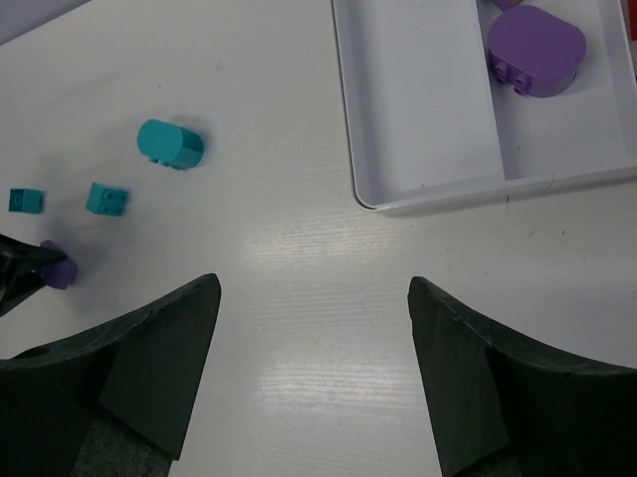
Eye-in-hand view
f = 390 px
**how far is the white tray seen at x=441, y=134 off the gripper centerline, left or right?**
Probably 0.095 m right.

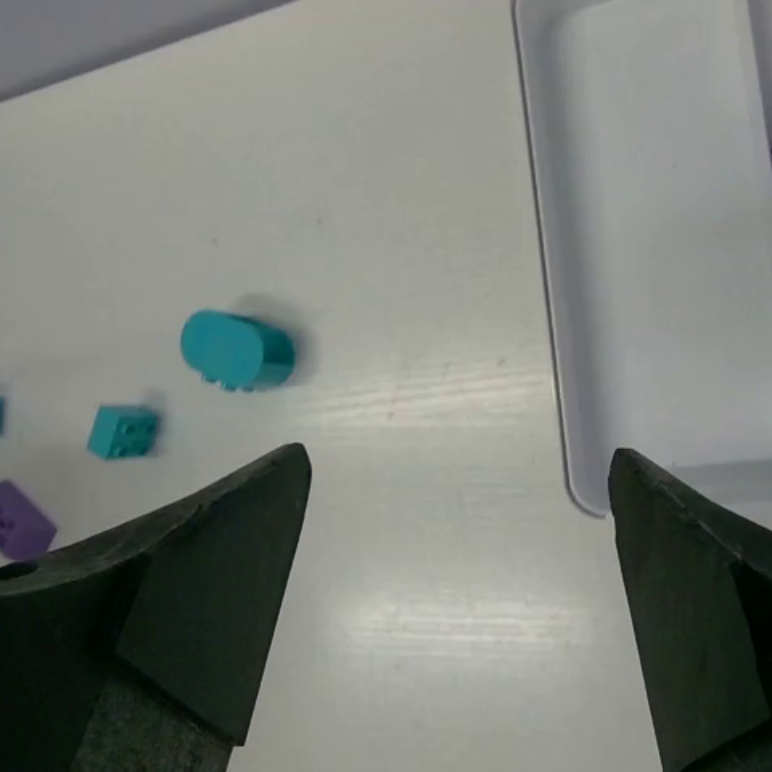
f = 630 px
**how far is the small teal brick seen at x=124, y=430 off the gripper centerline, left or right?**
Probably 0.224 m left.

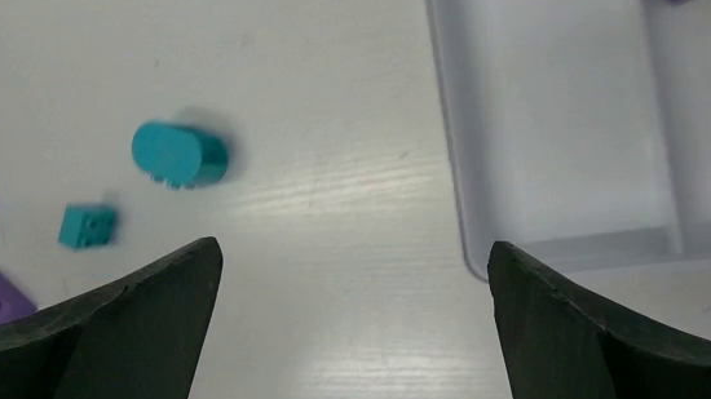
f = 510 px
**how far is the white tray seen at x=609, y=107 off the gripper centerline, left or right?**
Probably 0.138 m right.

